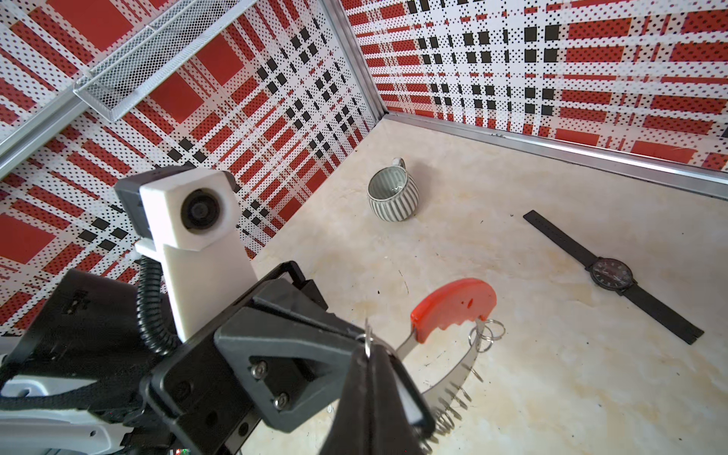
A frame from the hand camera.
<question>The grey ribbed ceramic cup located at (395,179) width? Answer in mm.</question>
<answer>94mm</answer>
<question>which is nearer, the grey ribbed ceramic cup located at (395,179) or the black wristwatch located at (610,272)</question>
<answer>The black wristwatch</answer>
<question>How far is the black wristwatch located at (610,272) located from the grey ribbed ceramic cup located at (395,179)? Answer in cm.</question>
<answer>35.2cm</answer>
